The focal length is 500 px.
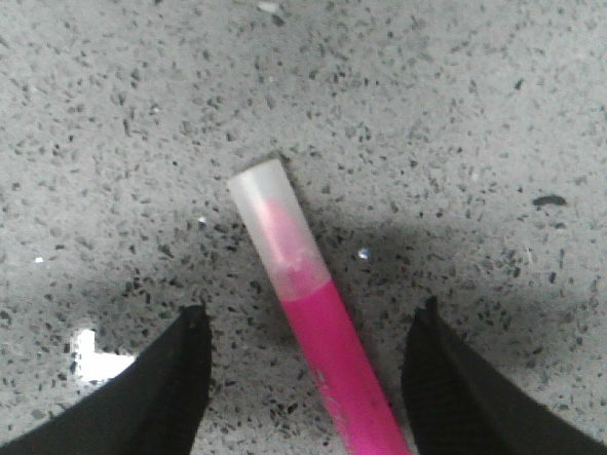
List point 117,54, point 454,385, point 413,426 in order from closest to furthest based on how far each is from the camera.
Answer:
point 454,385 → point 413,426 → point 117,54

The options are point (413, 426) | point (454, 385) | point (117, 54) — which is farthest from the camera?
point (117, 54)

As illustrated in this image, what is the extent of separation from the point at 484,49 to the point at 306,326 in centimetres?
9.1

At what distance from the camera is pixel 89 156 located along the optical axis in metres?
0.138

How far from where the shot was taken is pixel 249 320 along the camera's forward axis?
0.470ft

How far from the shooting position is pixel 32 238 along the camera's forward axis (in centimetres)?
13.9

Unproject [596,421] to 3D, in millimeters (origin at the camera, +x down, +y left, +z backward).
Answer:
(56, -85, -149)

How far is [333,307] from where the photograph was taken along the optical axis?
0.435ft

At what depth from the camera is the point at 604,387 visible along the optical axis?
5.85 inches

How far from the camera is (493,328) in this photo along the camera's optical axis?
0.146m

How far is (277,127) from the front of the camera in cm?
13.9

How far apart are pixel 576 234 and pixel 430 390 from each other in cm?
7.7

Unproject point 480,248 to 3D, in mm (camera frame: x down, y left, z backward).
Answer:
(6, -50, -144)

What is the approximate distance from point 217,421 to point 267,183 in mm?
68

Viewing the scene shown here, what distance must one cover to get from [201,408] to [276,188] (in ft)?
0.178

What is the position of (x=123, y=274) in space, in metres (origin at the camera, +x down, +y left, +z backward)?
(0.013, 0.049, -0.140)

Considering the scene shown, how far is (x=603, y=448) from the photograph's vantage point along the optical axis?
6.9cm

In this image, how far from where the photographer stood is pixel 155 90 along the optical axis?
0.137 meters

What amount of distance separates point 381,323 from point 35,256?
0.096m

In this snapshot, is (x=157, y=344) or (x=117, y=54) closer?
(x=157, y=344)

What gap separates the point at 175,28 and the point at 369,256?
8.2 cm

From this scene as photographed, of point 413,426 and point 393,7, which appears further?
point 393,7

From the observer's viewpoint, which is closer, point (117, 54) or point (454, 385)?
point (454, 385)
